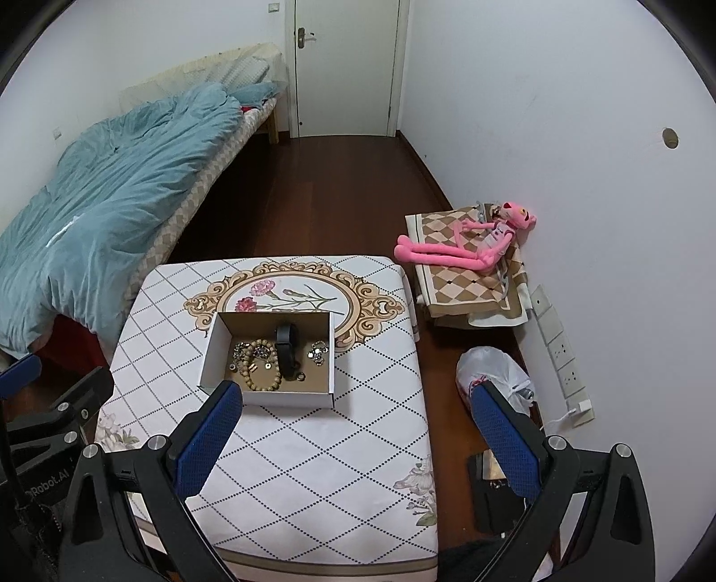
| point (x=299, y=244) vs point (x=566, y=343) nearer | Point (x=566, y=343). |
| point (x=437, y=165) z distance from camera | 1438 mm. |
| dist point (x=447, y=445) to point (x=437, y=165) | 1452 mm. |
